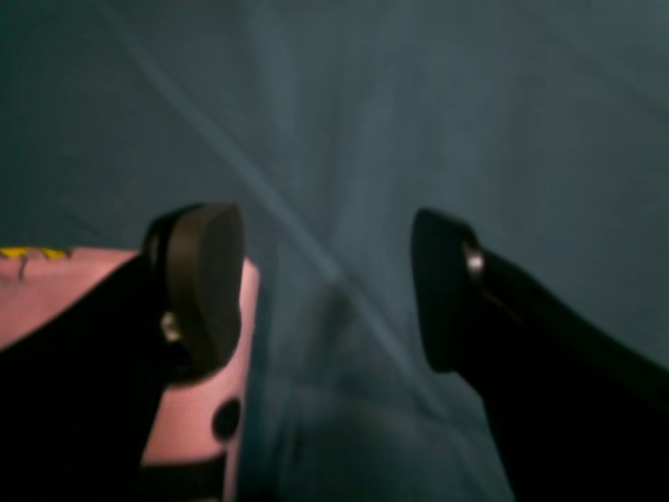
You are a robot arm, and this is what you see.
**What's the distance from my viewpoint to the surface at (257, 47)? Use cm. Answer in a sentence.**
Seen from the camera, the surface at (257, 47) lies at a depth of 22.1 centimeters.

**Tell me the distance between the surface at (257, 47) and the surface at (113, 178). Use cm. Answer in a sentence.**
The distance separating the surface at (257, 47) and the surface at (113, 178) is roughly 13.0 centimeters.

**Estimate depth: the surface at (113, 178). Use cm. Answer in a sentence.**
The z-distance from the camera to the surface at (113, 178) is 25.4 centimeters.

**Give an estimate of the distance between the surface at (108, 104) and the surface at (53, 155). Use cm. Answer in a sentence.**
The surface at (53, 155) lies at a distance from the surface at (108, 104) of about 6.3 centimeters.

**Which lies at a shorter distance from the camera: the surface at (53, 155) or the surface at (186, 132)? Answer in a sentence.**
Between the surface at (53, 155) and the surface at (186, 132), the lens is nearest to the surface at (186, 132).

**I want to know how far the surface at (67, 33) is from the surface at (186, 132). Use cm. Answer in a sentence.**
The Euclidean distance from the surface at (67, 33) to the surface at (186, 132) measures 17.6 centimeters.

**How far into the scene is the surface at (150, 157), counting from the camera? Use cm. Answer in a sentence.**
The camera is separated from the surface at (150, 157) by 24.3 centimeters.

